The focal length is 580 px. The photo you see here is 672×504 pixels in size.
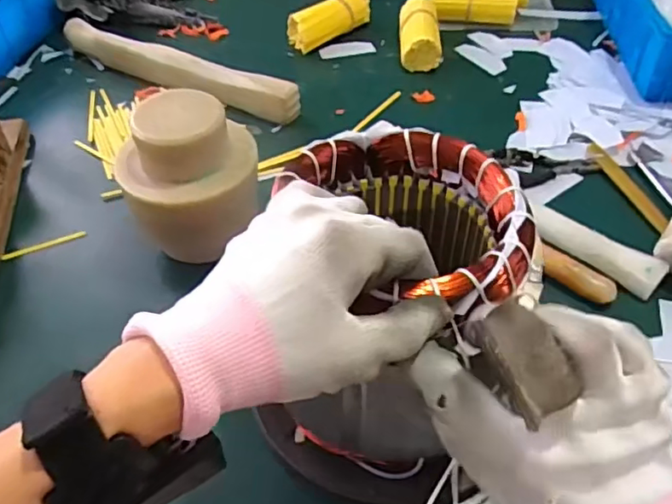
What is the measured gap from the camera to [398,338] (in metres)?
0.238

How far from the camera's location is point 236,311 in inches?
8.64

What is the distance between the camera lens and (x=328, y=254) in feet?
0.743

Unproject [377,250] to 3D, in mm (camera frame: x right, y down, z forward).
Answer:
(17, -1, 236)

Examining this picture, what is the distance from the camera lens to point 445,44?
29.51 inches

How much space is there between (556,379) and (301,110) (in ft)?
1.675

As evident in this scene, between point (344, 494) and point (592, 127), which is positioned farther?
point (592, 127)

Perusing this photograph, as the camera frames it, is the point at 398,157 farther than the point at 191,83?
No

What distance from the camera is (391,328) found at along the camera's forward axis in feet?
0.779

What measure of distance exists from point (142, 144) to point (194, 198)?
0.054 m

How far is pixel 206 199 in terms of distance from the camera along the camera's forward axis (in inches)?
17.70

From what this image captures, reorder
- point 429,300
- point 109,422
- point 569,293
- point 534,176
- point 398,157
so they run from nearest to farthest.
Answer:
point 109,422 < point 429,300 < point 398,157 < point 569,293 < point 534,176

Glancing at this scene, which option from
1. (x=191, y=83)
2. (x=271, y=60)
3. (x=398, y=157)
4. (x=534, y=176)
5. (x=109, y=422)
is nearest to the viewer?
(x=109, y=422)

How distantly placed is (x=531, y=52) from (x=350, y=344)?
620mm

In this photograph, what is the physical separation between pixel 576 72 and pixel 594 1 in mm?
178

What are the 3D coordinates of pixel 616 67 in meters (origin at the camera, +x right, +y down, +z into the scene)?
(0.325, -0.214, 0.697)

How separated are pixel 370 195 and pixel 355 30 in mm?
465

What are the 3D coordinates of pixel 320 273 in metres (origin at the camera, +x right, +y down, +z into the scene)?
(-0.006, 0.008, 0.225)

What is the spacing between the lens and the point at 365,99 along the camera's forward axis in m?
0.678

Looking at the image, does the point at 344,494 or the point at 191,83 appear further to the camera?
the point at 191,83

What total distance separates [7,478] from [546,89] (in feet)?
2.118

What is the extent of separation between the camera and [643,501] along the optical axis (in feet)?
0.746

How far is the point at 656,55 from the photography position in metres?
0.615
